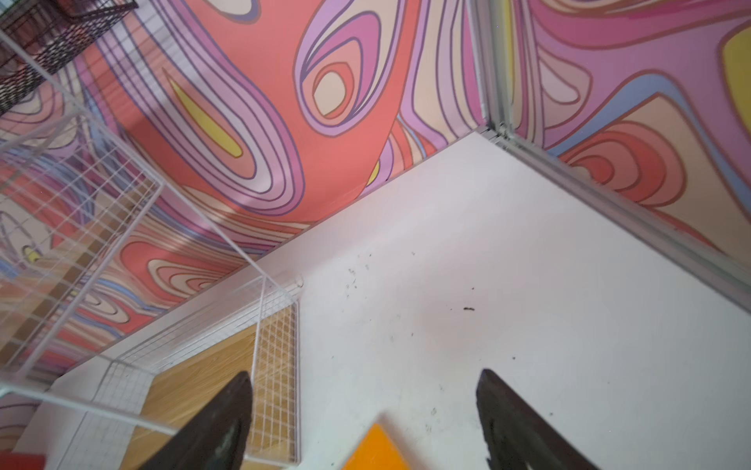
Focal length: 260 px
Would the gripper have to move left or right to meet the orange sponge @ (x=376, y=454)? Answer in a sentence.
The side of the gripper that the orange sponge @ (x=376, y=454) is on is the right.
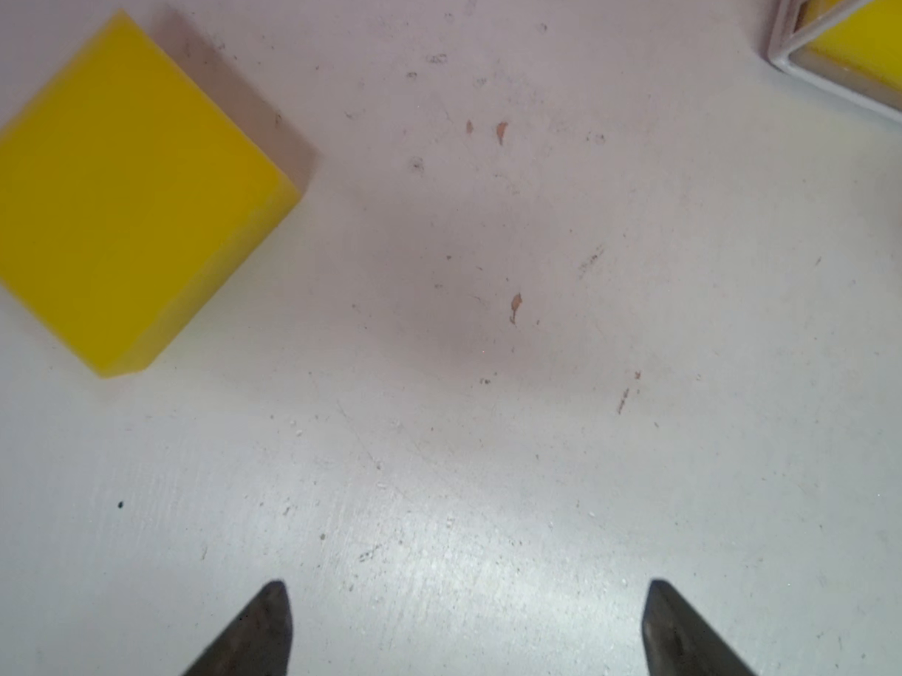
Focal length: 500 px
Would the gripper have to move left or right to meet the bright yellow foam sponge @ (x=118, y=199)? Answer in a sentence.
The side of the gripper that the bright yellow foam sponge @ (x=118, y=199) is on is the left.
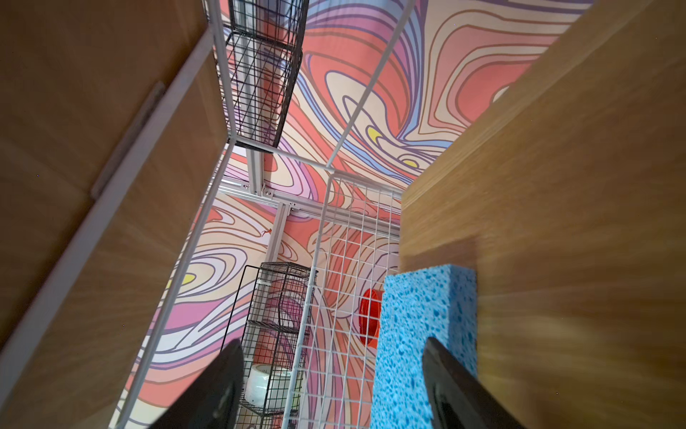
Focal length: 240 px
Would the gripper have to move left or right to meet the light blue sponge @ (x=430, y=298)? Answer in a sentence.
The side of the gripper that the light blue sponge @ (x=430, y=298) is on is the right.
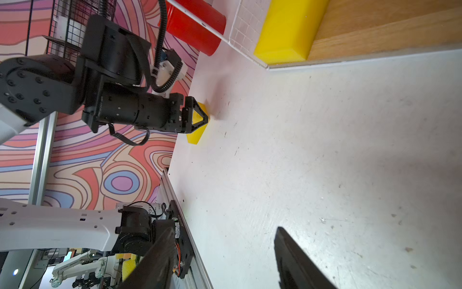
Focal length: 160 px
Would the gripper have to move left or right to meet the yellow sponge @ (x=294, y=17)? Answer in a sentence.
The side of the gripper that the yellow sponge @ (x=294, y=17) is on is the right.
